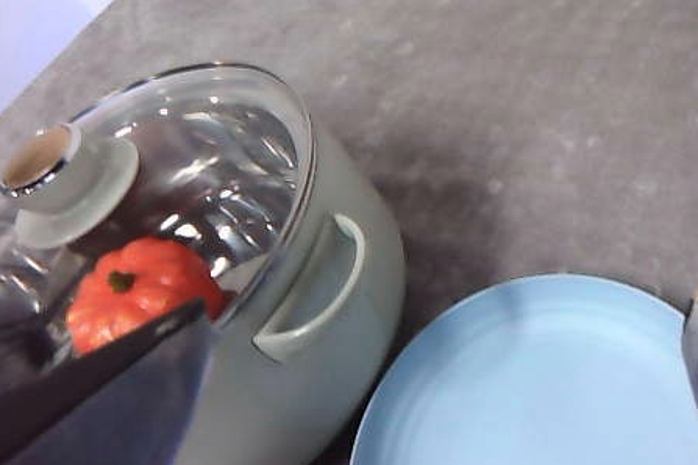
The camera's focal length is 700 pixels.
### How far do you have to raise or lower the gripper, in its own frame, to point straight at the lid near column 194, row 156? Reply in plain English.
For the arm to point straight at the lid near column 194, row 156, its up/down shift in gripper coordinates is 8 centimetres down.

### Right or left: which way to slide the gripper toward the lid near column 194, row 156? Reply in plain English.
To bring the tool in line with the lid near column 194, row 156, nudge it left.

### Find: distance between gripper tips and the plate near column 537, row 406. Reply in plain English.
The plate near column 537, row 406 is located 26 centimetres from the end effector's fingertips.

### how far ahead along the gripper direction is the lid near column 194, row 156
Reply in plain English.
Depth-wise, along the approach, the lid near column 194, row 156 lies in front of the fingers by 32 centimetres.

